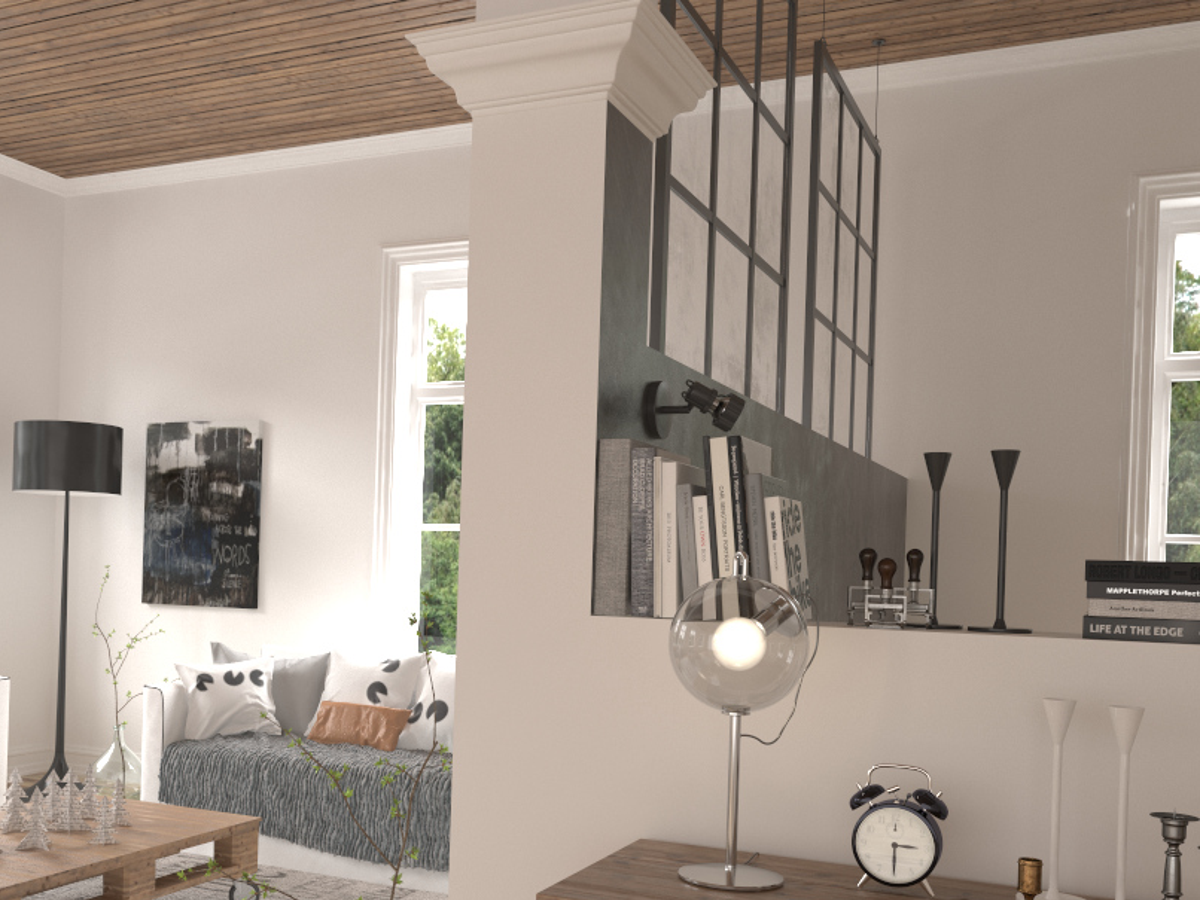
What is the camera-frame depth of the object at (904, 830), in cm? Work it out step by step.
Edges: (898, 763), (898, 886)
Actual size parallel to the image plane ≈ 15.7 cm
Size in the image = 886 − 763 = 123 px
Focal length ≈ 1320 px
Depth = focal length × actual size / size in the image = 1320 × 15.7 / 123 = 168.5 cm
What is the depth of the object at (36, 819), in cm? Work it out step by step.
Edges: (35, 786), (35, 850)
Actual size parallel to the image plane ≈ 18.4 cm
Size in the image = 850 − 786 = 64 px
Depth = focal length × actual size / size in the image = 1320 × 18.4 / 64 = 379.5 cm
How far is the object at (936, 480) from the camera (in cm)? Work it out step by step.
Edges: (941, 452), (942, 627)
Actual size parallel to the image plane ≈ 26.0 cm
Size in the image = √((942 − 941)² + (627 − 452)²) = 175 px
Depth = focal length × actual size / size in the image = 1320 × 26.0 / 175 = 196.1 cm
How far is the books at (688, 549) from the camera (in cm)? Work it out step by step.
Edges: (686, 483), (691, 594)
Actual size parallel to the image plane ≈ 17.2 cm
Size in the image = √((691 − 686)² + (594 − 483)²) = 111 px
Depth = focal length × actual size / size in the image = 1320 × 17.2 / 111 = 204.5 cm
